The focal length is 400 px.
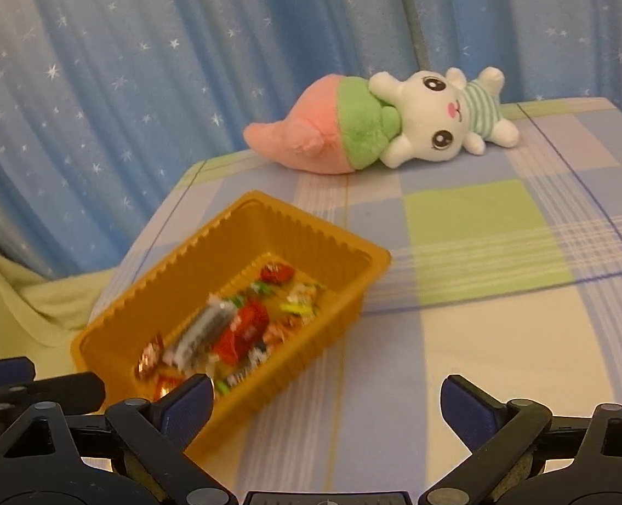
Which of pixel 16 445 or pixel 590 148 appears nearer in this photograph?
pixel 16 445

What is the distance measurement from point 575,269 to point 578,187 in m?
0.137

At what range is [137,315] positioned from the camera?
0.405 metres

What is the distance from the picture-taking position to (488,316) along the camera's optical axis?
1.054 ft

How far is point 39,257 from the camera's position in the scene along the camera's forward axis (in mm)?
1094

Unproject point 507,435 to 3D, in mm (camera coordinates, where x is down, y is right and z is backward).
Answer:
(37, 40, -71)

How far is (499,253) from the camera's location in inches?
14.45

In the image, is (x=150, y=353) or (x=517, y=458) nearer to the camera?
(x=517, y=458)

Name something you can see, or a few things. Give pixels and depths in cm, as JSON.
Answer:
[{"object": "tray", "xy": [329, 228], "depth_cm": 36.8}, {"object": "snacks", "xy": [241, 332], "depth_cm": 35.7}]

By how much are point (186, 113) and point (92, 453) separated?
2.605 feet

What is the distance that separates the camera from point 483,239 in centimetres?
38.8

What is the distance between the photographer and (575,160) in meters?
0.435

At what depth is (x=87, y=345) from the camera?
37.5 centimetres

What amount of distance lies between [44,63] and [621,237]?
103.1 cm

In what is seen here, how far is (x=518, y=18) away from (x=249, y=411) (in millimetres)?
704

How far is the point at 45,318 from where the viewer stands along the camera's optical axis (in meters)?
1.062

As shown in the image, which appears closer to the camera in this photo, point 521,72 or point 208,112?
point 521,72

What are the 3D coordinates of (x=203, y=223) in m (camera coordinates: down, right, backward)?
(-0.043, -0.159, -0.591)
